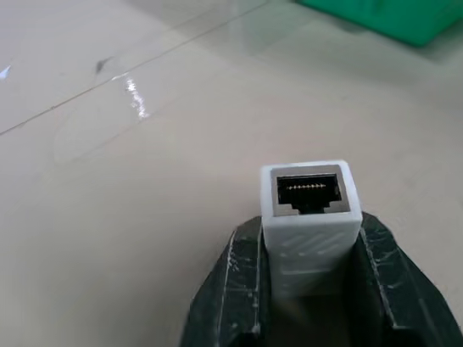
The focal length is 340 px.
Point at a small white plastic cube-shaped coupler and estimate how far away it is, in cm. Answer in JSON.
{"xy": [310, 223], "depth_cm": 6.9}
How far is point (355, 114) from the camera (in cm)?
14.1
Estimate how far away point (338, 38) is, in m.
0.180
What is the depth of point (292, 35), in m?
0.185
